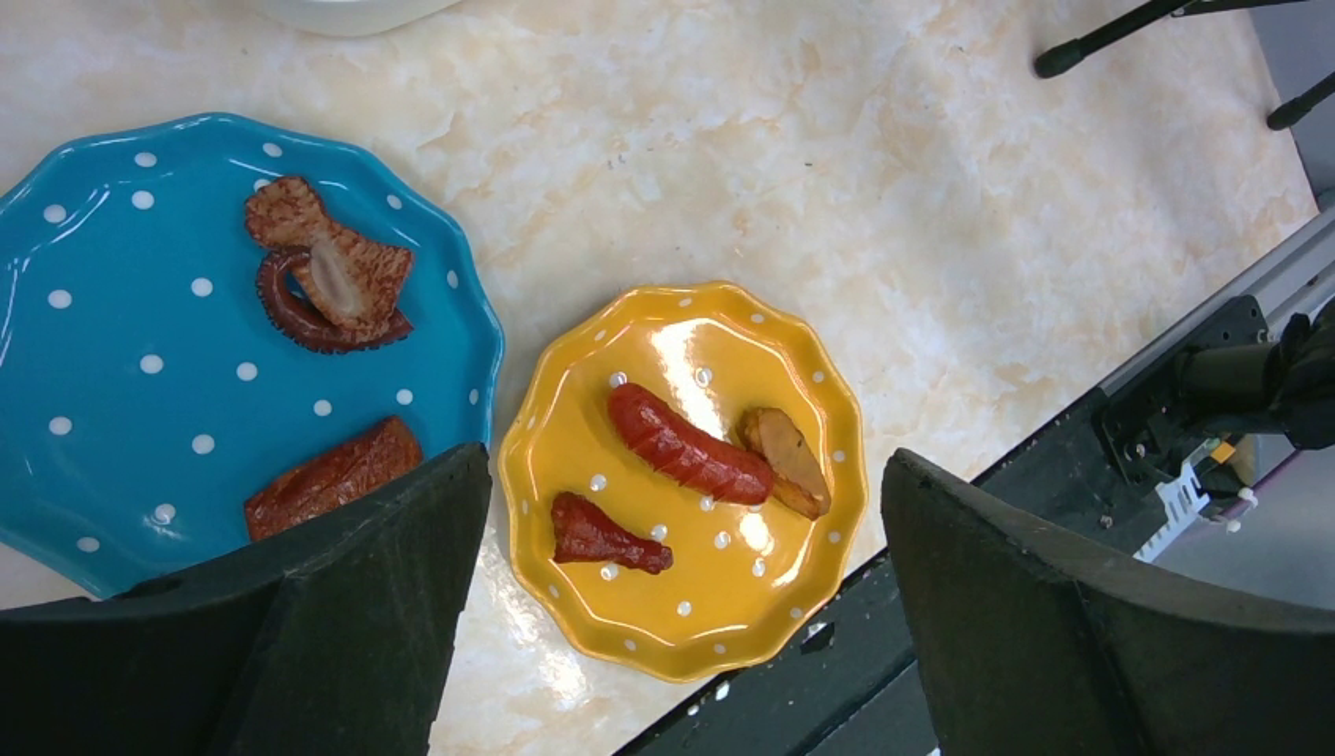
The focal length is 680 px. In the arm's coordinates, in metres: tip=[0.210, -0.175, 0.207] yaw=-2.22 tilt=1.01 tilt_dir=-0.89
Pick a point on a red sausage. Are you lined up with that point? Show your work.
Red sausage: pixel (715, 468)
Where the gripper would land if lowered vertically: (541, 453)
Error right in the picture ≈ 0.078 m
Error up in the picture ≈ -0.007 m
Picture right, in the arm's axes = (cos(yaw), sin(yaw)) = (cos(-2.22), sin(-2.22)) = (-0.605, -0.797)
Picture up, in the arm's axes = (-sin(yaw), cos(yaw)) = (0.797, -0.605)
Move = error right × picture right + error up × picture up = 0.078 × (-0.605, -0.797) + (-0.007) × (0.797, -0.605) = (-0.053, -0.058) m
Goal = tip + move = (0.210, -0.175) + (-0.053, -0.058) = (0.157, -0.233) m
Length of the move = √((-0.053)² + (-0.058)²) = 0.079 m
Lined up (within 0.02 m)? 0.079 ≥ 0.02, so no
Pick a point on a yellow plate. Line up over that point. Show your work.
Yellow plate: pixel (724, 355)
Where the gripper would land if lowered vertically: (541, 453)
Error right in the picture ≈ 0.096 m
Error up in the picture ≈ 0.051 m
Picture right, in the arm's axes = (cos(yaw), sin(yaw)) = (cos(-2.22), sin(-2.22)) = (-0.605, -0.797)
Picture up, in the arm's axes = (-sin(yaw), cos(yaw)) = (0.797, -0.605)
Move = error right × picture right + error up × picture up = 0.096 × (-0.605, -0.797) + 0.051 × (0.797, -0.605) = (-0.017, -0.107) m
Goal = tip + move = (0.210, -0.175) + (-0.017, -0.107) = (0.193, -0.282) m
Length of the move = √((-0.017)² + (-0.107)²) = 0.108 m
Lined up before the move (within 0.02 m)? 0.108 ≥ 0.02, so no
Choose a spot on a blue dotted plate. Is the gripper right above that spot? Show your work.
Blue dotted plate: pixel (169, 402)
Where the gripper would land if lowered vertically: (541, 453)
Error right in the picture ≈ -0.150 m
Error up in the picture ≈ 0.021 m
Picture right, in the arm's axes = (cos(yaw), sin(yaw)) = (cos(-2.22), sin(-2.22)) = (-0.605, -0.797)
Picture up, in the arm's axes = (-sin(yaw), cos(yaw)) = (0.797, -0.605)
Move = error right × picture right + error up × picture up = -0.150 × (-0.605, -0.797) + 0.021 × (0.797, -0.605) = (0.107, 0.107) m
Goal = tip + move = (0.210, -0.175) + (0.107, 0.107) = (0.317, -0.068) m
Length of the move = √(0.107² + 0.107²) = 0.151 m
Lined up (within 0.02 m)? 0.151 ≥ 0.02, so no
